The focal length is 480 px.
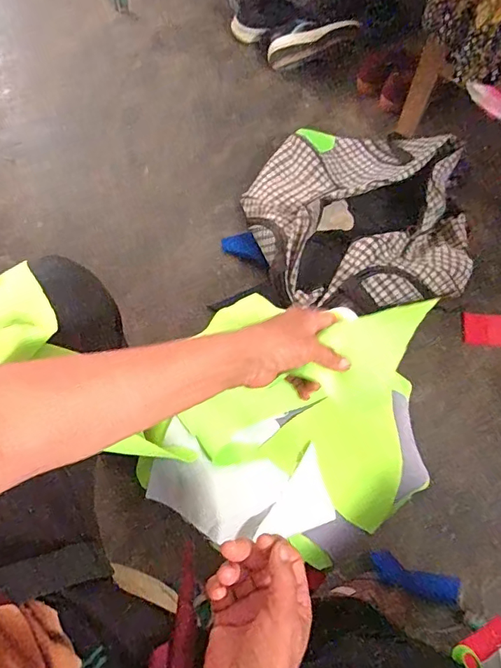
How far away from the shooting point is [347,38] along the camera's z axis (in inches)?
49.18

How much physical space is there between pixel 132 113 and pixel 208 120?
0.21 meters

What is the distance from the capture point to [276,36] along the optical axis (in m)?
1.32

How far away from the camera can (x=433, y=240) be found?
1054 millimetres

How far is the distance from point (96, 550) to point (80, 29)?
148.9cm

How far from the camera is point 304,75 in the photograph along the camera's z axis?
4.283 feet

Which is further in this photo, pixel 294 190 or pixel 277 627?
pixel 294 190

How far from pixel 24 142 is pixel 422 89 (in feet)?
3.17

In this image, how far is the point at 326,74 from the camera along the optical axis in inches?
50.63

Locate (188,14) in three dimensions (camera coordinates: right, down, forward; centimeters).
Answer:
(-17.9, -92.3, 140.2)

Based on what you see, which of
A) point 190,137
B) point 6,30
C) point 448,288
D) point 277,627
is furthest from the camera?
point 6,30

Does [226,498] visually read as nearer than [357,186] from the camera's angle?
Yes

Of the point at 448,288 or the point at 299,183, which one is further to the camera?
the point at 299,183

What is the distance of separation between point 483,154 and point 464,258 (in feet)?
0.82

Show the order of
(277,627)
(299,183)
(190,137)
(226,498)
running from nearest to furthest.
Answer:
(277,627), (226,498), (299,183), (190,137)

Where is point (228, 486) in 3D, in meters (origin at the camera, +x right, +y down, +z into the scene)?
(-0.025, 0.171, 0.542)

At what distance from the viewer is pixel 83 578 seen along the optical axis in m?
0.40

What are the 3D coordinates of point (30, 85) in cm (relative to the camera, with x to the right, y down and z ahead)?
(-59.0, -66.5, 130.1)

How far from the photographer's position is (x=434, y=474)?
87.5 cm

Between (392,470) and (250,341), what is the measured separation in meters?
0.24

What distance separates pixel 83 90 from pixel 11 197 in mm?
410

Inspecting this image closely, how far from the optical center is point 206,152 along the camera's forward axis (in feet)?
4.01

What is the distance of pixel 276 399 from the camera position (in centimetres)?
59.4
